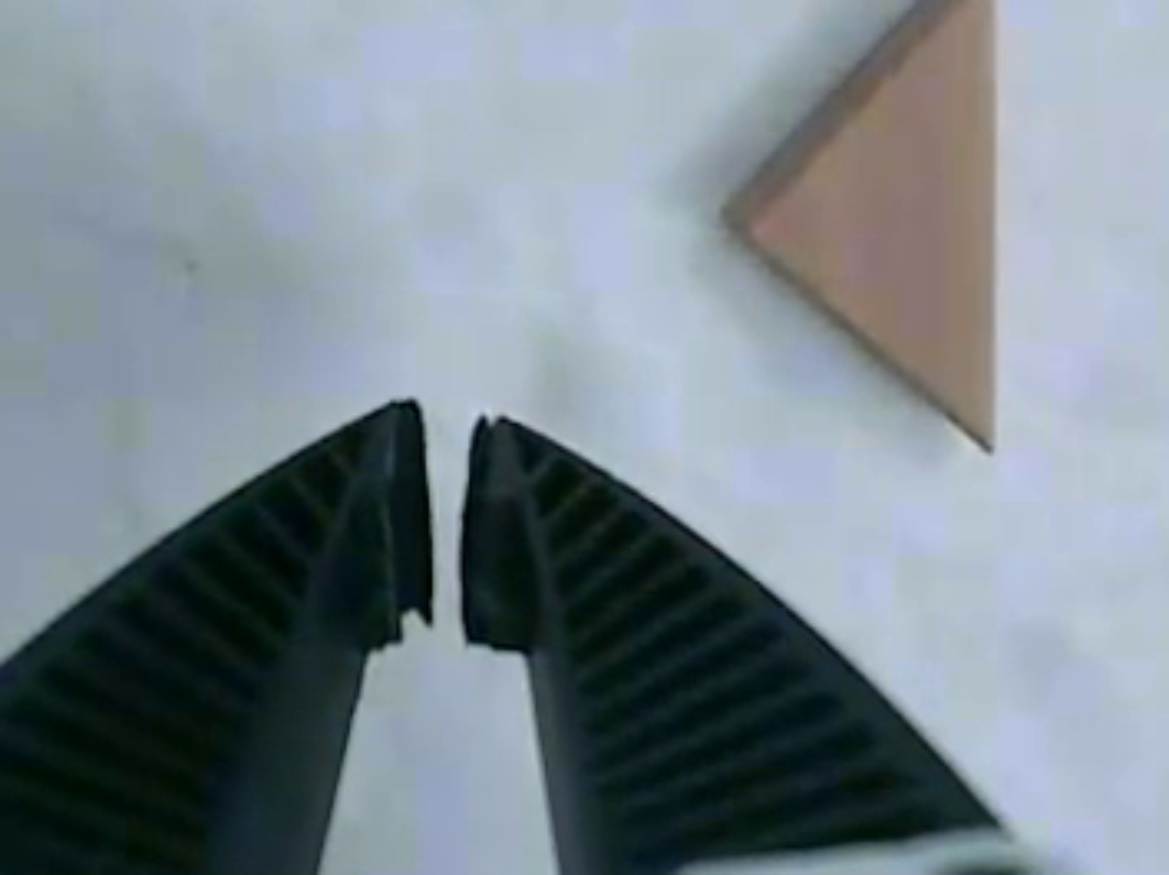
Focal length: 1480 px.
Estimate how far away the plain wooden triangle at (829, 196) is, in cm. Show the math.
Physical size: about 2.4 cm
Endpoints: (734, 196), (995, 196)
Apparent size = 995 - 734 = 261 px
Depth = focal length * physical size / apparent size = 1480 * 2.4 / 261 = 13.6 cm
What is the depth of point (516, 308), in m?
0.150
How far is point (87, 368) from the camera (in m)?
0.154
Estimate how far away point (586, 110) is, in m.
0.145
